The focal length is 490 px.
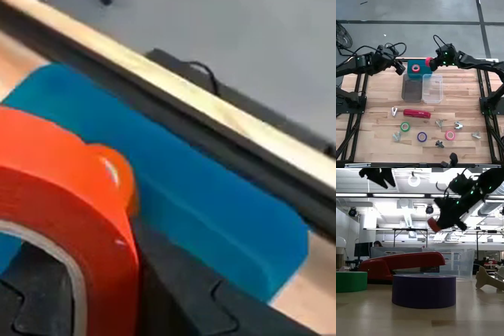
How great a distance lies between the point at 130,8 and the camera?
1.625 m

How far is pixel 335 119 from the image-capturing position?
1337 millimetres

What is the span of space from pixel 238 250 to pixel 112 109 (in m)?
0.108

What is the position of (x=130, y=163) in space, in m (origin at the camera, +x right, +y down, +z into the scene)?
(-0.025, -0.003, 0.316)

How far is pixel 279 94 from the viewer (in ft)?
4.573

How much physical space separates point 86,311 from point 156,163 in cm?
21.3

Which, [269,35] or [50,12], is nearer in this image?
[50,12]

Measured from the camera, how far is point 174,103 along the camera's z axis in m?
0.330

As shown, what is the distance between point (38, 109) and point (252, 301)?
0.252m

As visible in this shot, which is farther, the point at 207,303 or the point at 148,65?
the point at 148,65

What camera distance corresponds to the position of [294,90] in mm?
1393

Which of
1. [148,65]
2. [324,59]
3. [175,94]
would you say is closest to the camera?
[175,94]

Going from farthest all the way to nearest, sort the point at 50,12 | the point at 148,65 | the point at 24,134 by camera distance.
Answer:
the point at 50,12
the point at 148,65
the point at 24,134

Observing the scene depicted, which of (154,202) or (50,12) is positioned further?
(50,12)

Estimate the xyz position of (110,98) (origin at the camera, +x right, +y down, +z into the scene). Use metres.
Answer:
(-0.033, -0.040, 0.279)

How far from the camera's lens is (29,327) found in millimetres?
59

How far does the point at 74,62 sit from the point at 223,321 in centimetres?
33.0

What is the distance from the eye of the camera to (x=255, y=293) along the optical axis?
0.282m

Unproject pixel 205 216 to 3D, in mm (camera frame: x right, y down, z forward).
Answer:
(20, 28, 301)

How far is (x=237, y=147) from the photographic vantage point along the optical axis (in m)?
0.312

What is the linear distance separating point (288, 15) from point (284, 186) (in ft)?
4.382

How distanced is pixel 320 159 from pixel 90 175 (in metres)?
0.245

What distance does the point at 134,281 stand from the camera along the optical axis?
0.278 ft
